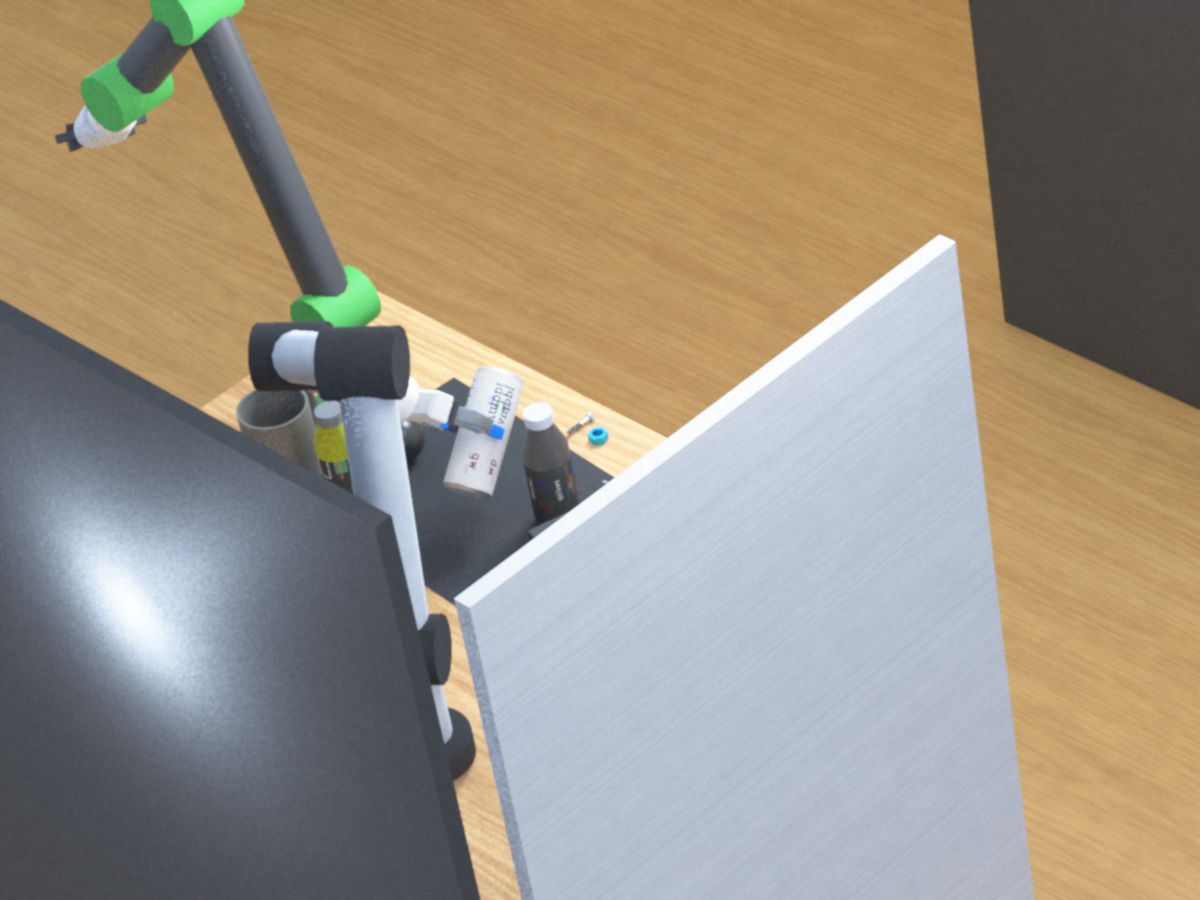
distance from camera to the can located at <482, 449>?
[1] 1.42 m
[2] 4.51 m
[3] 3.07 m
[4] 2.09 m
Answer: [2] 4.51 m
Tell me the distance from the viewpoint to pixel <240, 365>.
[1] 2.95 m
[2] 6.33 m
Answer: [2] 6.33 m
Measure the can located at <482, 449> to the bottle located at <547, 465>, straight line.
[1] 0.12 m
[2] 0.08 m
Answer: [2] 0.08 m
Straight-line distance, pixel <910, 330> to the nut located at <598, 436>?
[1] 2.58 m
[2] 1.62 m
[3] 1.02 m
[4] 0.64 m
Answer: [4] 0.64 m
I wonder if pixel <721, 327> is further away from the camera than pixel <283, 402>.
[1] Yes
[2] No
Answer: [1] Yes
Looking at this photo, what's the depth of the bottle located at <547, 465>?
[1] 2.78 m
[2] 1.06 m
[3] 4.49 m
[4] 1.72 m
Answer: [3] 4.49 m
